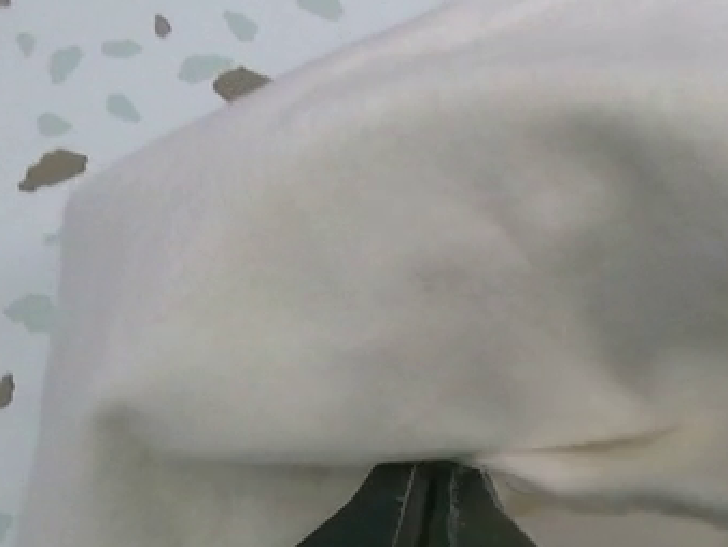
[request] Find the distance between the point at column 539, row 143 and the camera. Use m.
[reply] Roughly 0.097 metres.
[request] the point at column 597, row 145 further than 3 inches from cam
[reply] Yes.
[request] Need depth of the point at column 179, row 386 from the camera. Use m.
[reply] Roughly 0.115 metres.
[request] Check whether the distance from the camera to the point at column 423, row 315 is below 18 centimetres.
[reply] Yes.
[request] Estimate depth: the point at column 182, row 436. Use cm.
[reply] Roughly 11.9 centimetres.
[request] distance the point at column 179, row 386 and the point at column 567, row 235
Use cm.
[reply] Roughly 5.5 centimetres.
